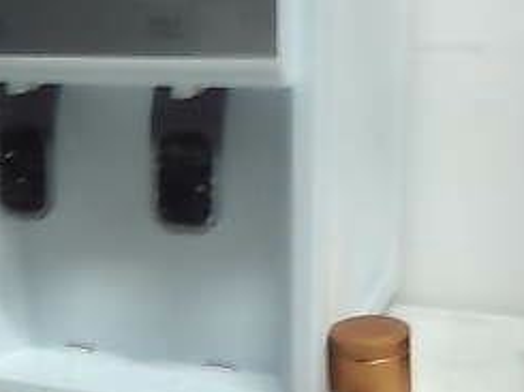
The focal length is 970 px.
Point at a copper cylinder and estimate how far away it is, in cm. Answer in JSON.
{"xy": [368, 345], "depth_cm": 55.6}
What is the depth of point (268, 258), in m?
0.56
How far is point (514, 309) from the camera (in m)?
0.76
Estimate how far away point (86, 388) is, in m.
0.62
